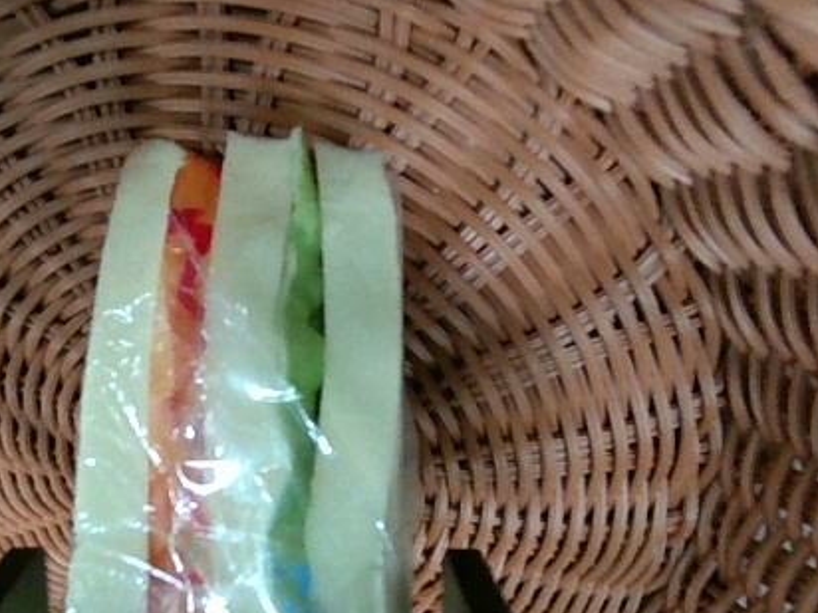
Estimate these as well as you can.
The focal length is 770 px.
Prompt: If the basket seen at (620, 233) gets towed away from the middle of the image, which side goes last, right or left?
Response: Left

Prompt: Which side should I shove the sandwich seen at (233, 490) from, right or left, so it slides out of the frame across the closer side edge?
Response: Right

